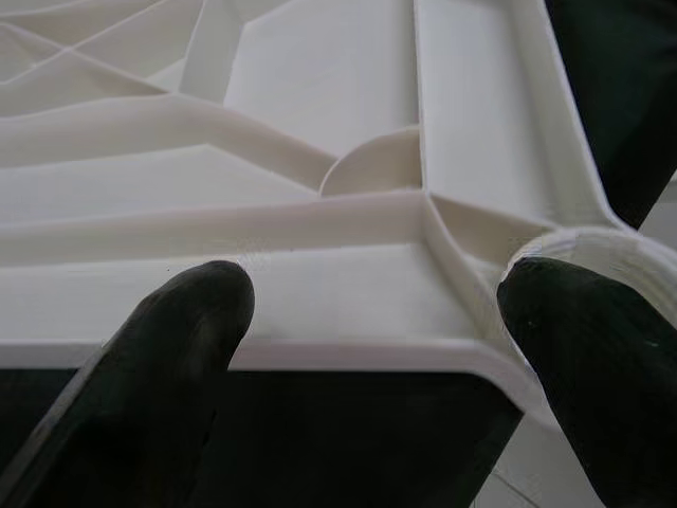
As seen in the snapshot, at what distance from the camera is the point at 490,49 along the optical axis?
19.6 centimetres

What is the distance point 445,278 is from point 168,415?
0.326ft

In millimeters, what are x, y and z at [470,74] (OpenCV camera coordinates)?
(57, -80, 189)

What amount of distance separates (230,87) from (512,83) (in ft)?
0.45

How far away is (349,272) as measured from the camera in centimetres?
15.0

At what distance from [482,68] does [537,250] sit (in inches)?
4.32

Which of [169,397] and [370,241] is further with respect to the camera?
[370,241]

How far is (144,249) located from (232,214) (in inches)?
1.57

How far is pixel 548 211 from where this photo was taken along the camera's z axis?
0.484 ft

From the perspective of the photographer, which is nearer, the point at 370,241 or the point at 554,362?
the point at 554,362

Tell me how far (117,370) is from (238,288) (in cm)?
3.5

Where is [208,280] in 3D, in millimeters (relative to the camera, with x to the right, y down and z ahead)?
(-27, 6, 85)

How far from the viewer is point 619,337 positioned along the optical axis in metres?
0.07

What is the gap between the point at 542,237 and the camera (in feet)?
0.41

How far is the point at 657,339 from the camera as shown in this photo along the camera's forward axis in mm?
64

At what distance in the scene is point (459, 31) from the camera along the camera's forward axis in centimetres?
19.9

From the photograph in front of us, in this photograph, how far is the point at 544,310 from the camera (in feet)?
0.27

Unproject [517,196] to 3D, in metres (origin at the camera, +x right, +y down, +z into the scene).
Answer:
(0.063, -0.020, 0.153)

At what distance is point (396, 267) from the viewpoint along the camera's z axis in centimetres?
14.9

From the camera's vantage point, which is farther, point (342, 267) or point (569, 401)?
point (342, 267)

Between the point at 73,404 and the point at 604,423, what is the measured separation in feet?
0.26
